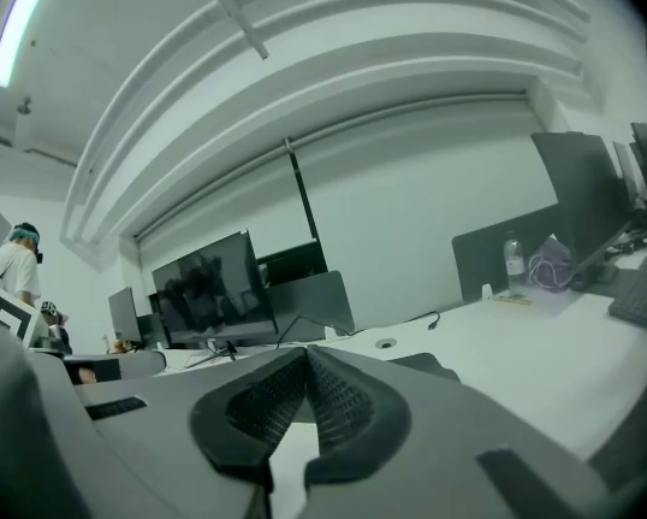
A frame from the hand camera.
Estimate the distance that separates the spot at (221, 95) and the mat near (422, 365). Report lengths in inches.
Around 60.1 inches.
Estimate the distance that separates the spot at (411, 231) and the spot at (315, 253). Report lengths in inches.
Around 20.3 inches.
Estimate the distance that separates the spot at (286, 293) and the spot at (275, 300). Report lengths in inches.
Around 2.3 inches.
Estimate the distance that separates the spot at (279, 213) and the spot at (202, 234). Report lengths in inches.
Around 25.9 inches.
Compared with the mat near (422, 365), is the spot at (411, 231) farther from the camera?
Yes.
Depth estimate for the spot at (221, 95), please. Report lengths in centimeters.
Around 76.3 centimeters.
